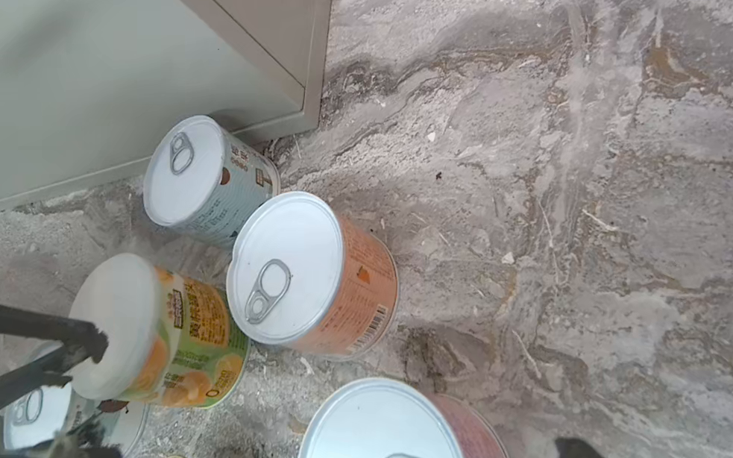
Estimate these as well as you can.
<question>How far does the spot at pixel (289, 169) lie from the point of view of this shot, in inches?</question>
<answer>14.2 inches.</answer>
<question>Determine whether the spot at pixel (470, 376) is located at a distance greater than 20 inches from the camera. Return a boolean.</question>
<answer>False</answer>
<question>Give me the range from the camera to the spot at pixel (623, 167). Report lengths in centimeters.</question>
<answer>25.4 centimeters.</answer>
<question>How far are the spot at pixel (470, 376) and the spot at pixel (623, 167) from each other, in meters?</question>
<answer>0.121 meters.</answer>
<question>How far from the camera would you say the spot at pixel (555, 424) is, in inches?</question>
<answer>9.3 inches.</answer>
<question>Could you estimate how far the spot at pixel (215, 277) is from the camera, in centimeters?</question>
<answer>36.3 centimeters.</answer>
